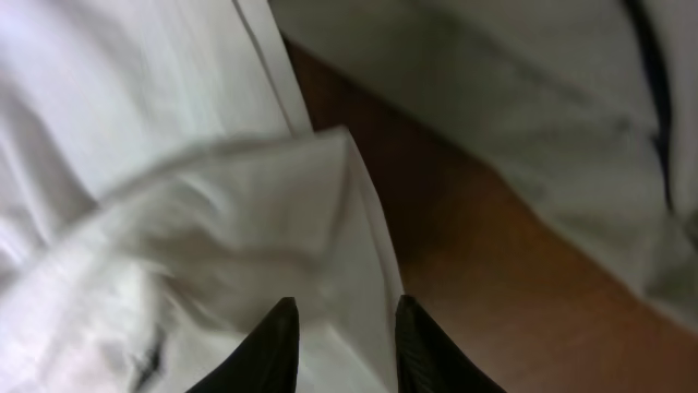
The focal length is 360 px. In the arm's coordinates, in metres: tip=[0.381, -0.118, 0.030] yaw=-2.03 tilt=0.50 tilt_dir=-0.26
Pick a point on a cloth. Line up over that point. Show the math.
Cloth: pixel (188, 212)
Spot straight below the gripper: (356, 293)
Gap right in the image ~ -0.068 m
Gap up in the image ~ 0.030 m
Image right, in the arm's axes = (cos(yaw), sin(yaw)) = (cos(-2.03), sin(-2.03)) = (-0.443, -0.896)
Image up, in the arm's axes = (-sin(yaw), cos(yaw)) = (0.896, -0.443)
Move = gap right * image right + gap up * image up = -0.068 * (-0.443, -0.896) + 0.030 * (0.896, -0.443) = (0.057, 0.048) m
New position = tip + move = (0.381, -0.118) + (0.057, 0.048) = (0.438, -0.070) m
Distance to move = sqrt(0.057**2 + 0.048**2) = 0.075 m
Already lined up (within 0.02 m)? 0.075 >= 0.02, so no
